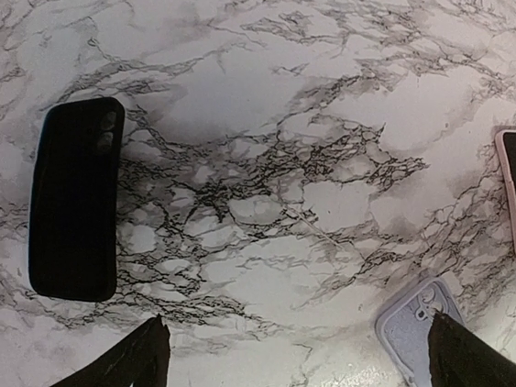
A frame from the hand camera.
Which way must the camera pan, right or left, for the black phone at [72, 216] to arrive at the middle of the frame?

left

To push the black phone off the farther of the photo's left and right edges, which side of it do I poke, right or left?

left

